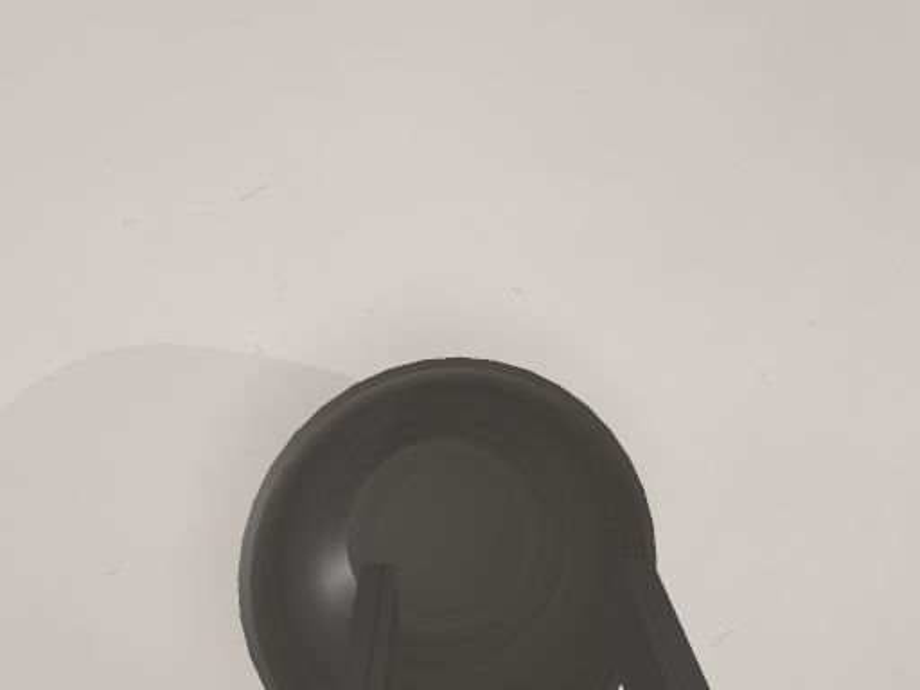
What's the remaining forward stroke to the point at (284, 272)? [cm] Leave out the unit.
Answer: 10.3
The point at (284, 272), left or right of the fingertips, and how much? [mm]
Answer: left by 66
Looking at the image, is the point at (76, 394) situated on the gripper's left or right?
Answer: left
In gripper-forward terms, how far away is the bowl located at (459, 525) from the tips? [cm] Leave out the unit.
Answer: 7.0
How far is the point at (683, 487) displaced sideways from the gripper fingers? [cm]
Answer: right by 7.4
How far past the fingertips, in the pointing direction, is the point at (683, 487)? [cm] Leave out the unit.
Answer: 8.8
